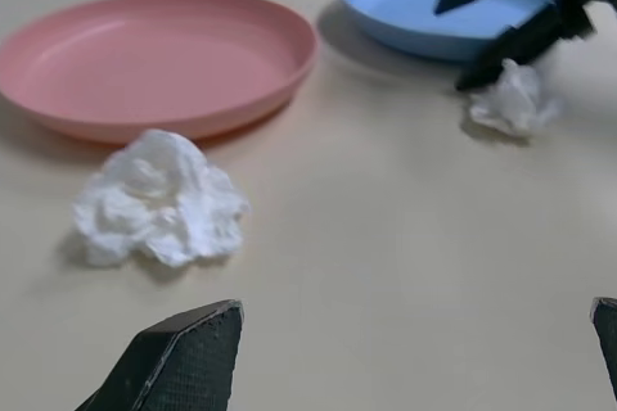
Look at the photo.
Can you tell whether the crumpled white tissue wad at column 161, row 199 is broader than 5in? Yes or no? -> no
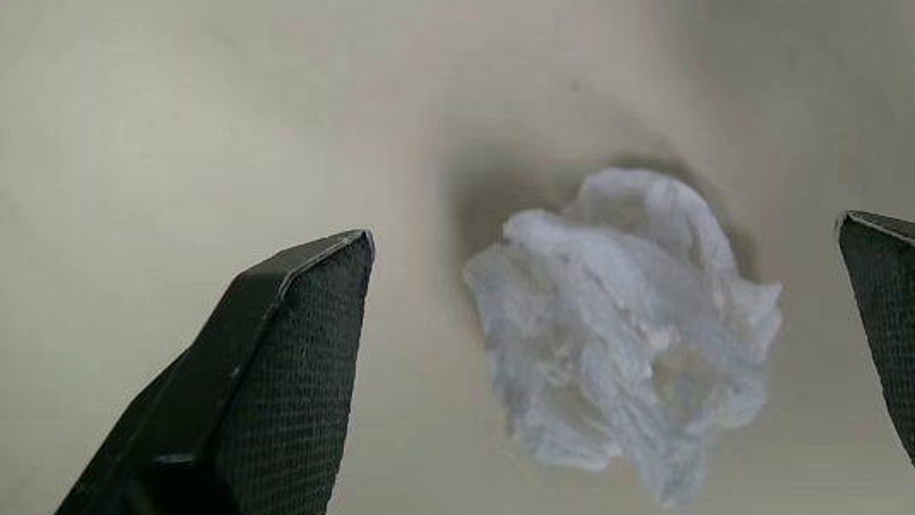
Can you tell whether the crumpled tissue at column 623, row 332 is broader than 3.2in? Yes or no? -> no
